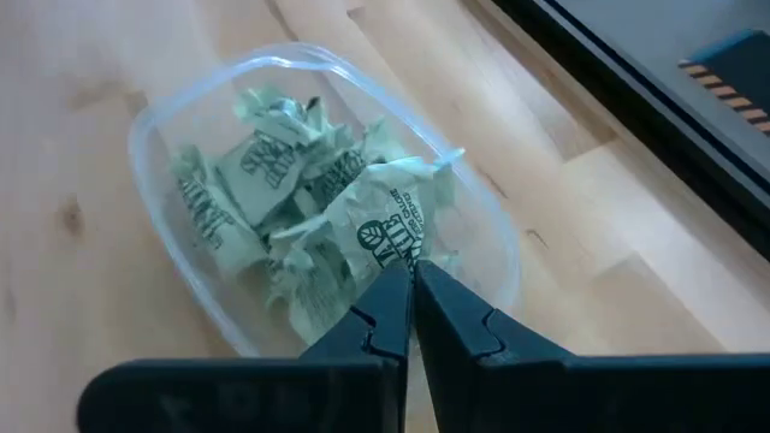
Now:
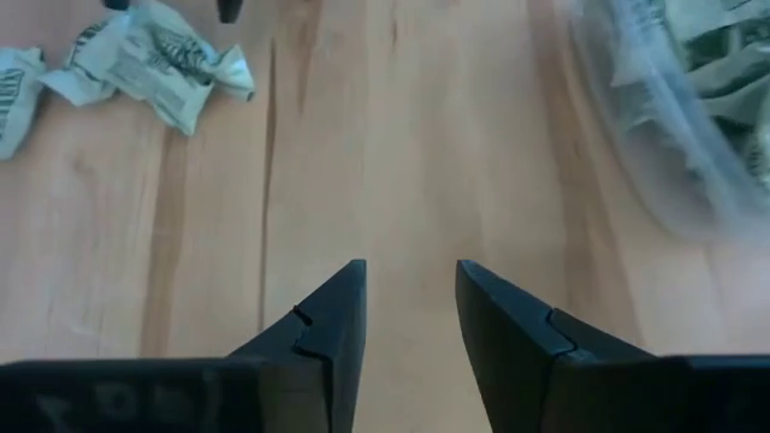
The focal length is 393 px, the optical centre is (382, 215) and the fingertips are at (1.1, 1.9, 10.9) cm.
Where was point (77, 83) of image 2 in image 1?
out of view
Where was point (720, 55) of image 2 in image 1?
[300, 218]
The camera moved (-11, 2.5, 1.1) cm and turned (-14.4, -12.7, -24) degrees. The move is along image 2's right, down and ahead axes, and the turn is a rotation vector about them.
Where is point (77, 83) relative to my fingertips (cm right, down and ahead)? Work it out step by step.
Match in image 1: out of view, so can't triangulate
Depth by eye ≈ 15.9 cm
Right of the camera ≈ -12.5 cm
Down from the camera ≈ -5.4 cm
Offset = (right, down, depth) - fingertips = (-12.5, -5.4, 15.9) - (1.1, 1.9, 10.9) = (-13.6, -7.3, 5.0) cm
Between the fingers? no
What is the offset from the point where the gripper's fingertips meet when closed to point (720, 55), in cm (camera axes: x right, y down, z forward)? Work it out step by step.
Match in image 1: (300, 218)
Lens distortion: small
Without the rotation = (300, 218) rotated by (14.4, 12.7, 24) degrees = (412, 104)
Shift in x = 412 - 720 = -308 px
Pixels from centre = 412 - 382 = 30 px
Depth = (focal length × move right - pixels from centre × move ahead) / shift = (393 × (-11) - 30 × 1.1) / (-308) = (-4323 - 33) / (-308) = -4356 / (-308) = 14.1 cm
Right of the camera ≈ 12.3 cm
Down from the camera ≈ -5.8 cm
Offset = (right, down, depth) - fingertips = (12.3, -5.8, 14.1) - (1.1, 1.9, 10.9) = (11.2, -7.7, 3.2) cm
Between the fingers? no
